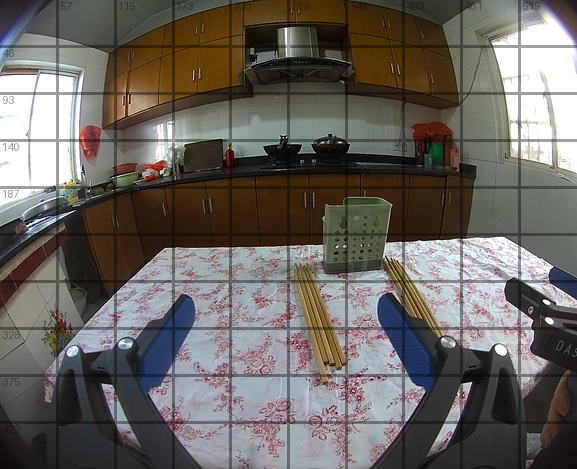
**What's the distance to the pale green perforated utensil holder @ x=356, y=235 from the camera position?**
1.3 ft

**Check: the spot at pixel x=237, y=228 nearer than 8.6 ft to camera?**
Yes

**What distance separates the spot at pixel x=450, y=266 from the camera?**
1.3 ft

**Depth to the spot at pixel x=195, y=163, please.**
6.2 ft

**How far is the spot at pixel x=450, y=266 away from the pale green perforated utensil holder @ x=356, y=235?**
0.9 ft

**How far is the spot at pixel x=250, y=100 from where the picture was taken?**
5.8 ft

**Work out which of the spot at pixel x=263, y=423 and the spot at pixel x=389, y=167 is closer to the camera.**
The spot at pixel x=263, y=423

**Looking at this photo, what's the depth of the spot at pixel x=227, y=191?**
4.9 ft

